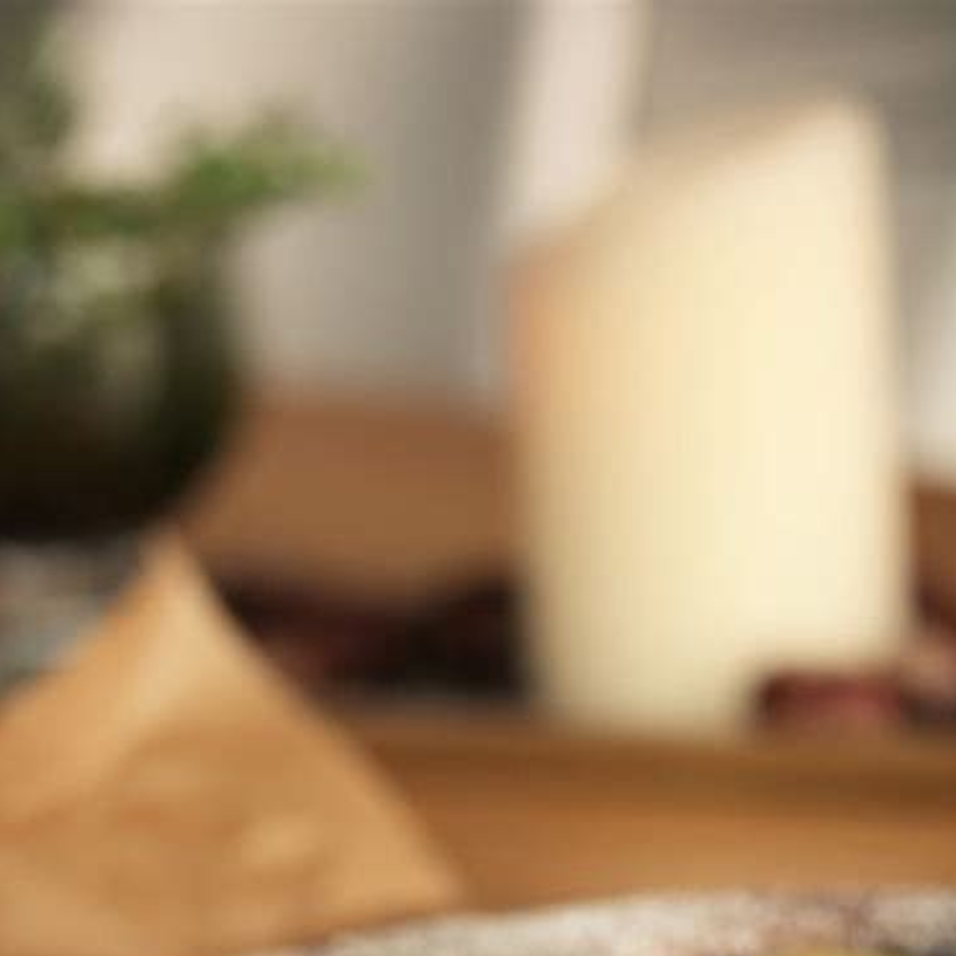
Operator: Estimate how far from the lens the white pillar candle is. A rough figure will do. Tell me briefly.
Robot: Approximately 987 mm.
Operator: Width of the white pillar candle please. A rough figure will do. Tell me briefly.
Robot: That'd be about 90 mm.
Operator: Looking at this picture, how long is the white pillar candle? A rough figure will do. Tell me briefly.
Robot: 145 mm end to end.
